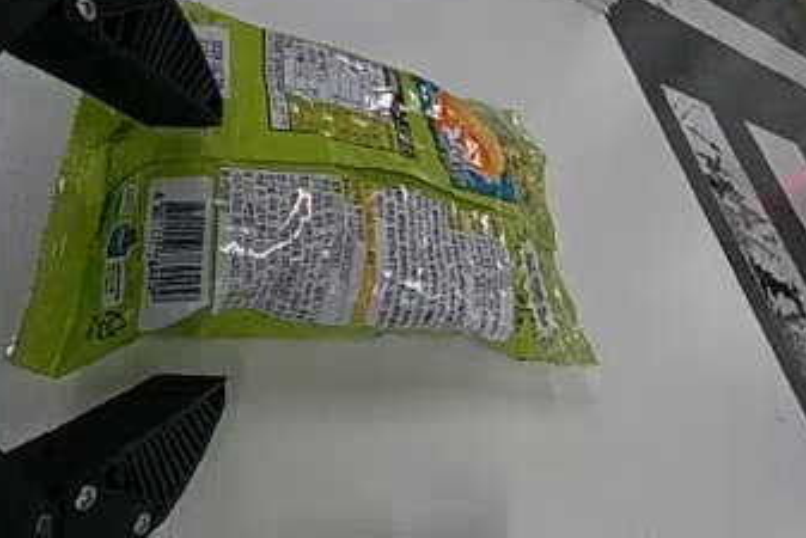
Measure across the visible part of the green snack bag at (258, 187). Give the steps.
True span ≈ 22.9 cm
Opposite edges: (58, 192), (544, 180)
Apparent span = √((544 - 58)² + (192 - 180)²) = 486 px
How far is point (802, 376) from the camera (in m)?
1.871
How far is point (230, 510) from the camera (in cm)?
17.5
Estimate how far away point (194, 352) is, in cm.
19.3
